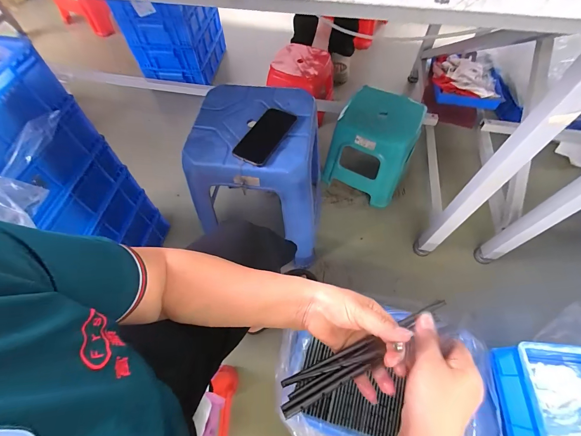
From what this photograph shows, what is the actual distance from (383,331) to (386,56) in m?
1.317

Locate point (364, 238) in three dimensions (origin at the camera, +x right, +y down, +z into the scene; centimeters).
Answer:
(25.1, 7.1, 94.4)

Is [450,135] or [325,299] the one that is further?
[450,135]

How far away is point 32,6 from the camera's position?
1.812 m

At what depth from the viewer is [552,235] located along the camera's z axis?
881 millimetres

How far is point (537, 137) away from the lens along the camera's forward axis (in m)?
0.486

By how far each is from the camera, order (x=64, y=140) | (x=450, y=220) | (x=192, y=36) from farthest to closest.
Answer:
(x=192, y=36)
(x=450, y=220)
(x=64, y=140)

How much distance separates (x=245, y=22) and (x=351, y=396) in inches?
69.64

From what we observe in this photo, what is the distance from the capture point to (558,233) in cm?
88.6

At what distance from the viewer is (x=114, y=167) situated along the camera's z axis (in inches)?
27.24

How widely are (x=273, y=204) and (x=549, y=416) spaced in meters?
0.910

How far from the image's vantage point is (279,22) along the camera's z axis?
4.669ft

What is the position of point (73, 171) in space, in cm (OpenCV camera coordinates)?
(-46.1, -9.9, 59.0)

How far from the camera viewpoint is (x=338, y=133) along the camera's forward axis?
2.881 ft

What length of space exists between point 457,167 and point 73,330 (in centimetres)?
120.6

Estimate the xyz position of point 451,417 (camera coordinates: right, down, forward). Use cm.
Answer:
(14.7, 18.1, 25.2)

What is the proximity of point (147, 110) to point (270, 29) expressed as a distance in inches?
30.82

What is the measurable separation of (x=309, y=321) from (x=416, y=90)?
4.572 ft

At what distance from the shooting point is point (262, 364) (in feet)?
2.503

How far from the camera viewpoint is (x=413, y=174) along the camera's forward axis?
1051 millimetres

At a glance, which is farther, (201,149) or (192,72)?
(192,72)

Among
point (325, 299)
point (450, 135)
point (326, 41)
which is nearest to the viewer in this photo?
point (325, 299)

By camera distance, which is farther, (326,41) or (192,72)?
(326,41)
